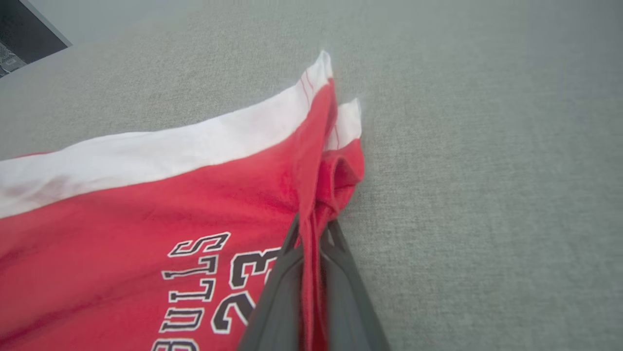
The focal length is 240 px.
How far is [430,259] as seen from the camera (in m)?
0.101

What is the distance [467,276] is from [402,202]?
0.040 metres

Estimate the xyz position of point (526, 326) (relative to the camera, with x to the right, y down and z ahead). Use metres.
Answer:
(0.081, 0.049, 0.085)

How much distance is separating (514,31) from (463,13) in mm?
37

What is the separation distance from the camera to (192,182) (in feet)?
0.441

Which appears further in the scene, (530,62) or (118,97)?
(118,97)

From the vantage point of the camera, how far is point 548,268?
0.091 m

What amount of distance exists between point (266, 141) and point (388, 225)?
0.082m

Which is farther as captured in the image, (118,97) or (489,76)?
(118,97)

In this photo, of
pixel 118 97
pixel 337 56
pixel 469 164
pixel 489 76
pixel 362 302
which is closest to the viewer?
pixel 362 302

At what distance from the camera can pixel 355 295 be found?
63 mm

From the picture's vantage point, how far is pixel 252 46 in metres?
0.193

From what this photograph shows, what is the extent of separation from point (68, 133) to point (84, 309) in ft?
0.550

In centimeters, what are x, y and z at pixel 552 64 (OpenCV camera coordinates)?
(14.1, -7.6, 13.1)

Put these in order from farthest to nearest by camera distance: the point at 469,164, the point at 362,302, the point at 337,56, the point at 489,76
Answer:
the point at 337,56 → the point at 489,76 → the point at 469,164 → the point at 362,302

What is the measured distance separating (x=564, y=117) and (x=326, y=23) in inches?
6.57

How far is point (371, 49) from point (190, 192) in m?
0.149

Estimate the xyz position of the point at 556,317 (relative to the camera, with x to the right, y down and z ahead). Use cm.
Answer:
(9.2, 4.6, 8.5)

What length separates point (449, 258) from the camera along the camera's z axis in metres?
0.100

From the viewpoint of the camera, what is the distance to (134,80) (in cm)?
21.2

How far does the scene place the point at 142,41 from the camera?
259 mm

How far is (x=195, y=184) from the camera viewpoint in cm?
13.3

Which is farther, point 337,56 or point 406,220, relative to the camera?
point 337,56
